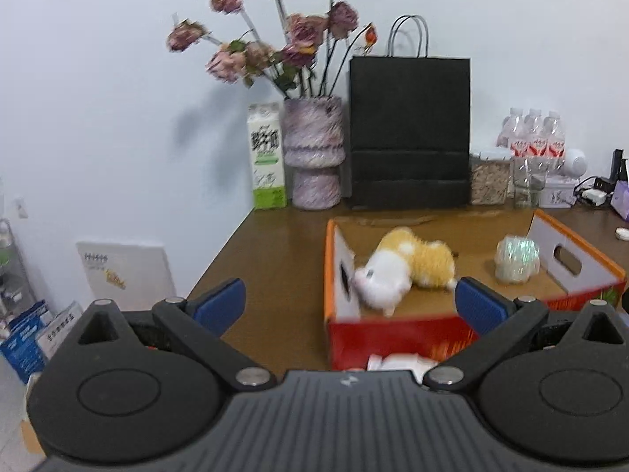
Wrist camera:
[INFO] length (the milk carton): 9.1 inches
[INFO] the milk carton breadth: 2.8 inches
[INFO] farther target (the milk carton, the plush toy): the milk carton
